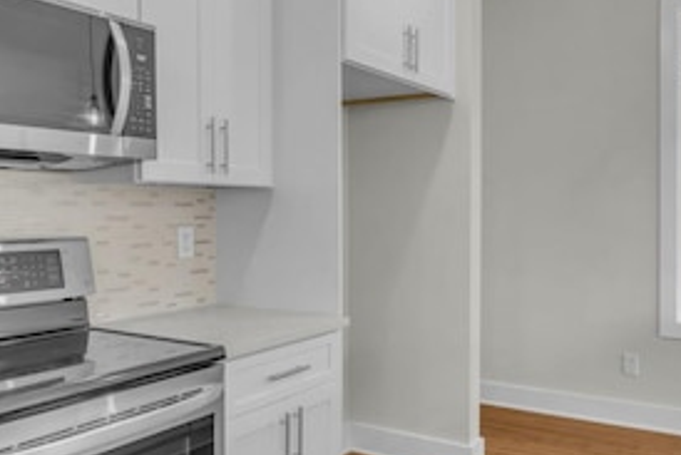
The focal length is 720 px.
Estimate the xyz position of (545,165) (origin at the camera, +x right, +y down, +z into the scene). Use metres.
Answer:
(1.23, -0.37, 4.25)

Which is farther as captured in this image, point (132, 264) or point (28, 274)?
point (132, 264)

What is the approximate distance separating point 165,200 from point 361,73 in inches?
35.8

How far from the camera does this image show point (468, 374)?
3.36 metres

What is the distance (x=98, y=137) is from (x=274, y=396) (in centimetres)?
91

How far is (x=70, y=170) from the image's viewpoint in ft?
7.46

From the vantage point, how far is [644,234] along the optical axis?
155 inches

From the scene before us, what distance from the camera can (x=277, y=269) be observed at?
2692 mm

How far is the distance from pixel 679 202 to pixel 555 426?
1423 millimetres

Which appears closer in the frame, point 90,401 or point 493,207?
point 90,401

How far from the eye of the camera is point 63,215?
232 centimetres

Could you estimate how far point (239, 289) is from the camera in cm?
279

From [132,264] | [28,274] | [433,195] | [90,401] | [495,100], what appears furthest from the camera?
[495,100]

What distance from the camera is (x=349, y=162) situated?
371 centimetres

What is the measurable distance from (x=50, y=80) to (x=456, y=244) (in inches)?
80.1

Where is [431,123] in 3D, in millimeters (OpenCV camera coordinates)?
(438, -500, 3434)

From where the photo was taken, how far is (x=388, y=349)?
3.59 metres

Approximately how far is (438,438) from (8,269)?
2.14 meters

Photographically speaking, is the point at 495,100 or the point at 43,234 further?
the point at 495,100

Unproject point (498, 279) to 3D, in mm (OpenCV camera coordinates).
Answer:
(982, 321, 4436)

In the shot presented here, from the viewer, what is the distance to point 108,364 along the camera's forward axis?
1794mm

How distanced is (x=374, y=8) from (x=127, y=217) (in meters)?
1.18

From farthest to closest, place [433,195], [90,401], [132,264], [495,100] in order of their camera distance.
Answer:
[495,100] > [433,195] > [132,264] > [90,401]
